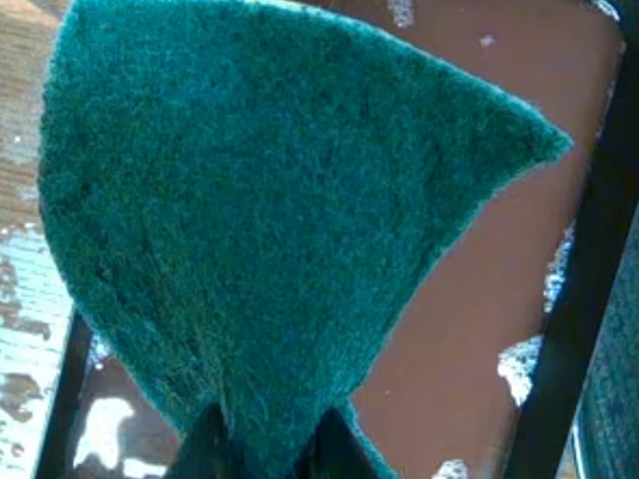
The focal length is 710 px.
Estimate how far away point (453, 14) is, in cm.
27.0
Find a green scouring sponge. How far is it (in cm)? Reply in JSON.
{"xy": [280, 157], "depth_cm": 8.9}
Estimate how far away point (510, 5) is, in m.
0.271
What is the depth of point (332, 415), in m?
0.086
